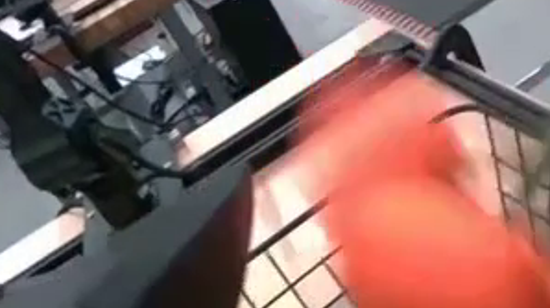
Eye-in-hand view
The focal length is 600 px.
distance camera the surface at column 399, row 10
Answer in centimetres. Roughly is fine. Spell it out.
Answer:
two hundred seventy-five centimetres
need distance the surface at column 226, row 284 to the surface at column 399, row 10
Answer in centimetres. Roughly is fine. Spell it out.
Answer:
two hundred eighty-two centimetres
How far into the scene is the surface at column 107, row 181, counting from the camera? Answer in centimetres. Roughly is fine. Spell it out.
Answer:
sixty-seven centimetres
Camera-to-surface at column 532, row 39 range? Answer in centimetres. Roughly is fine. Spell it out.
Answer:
two hundred nine centimetres
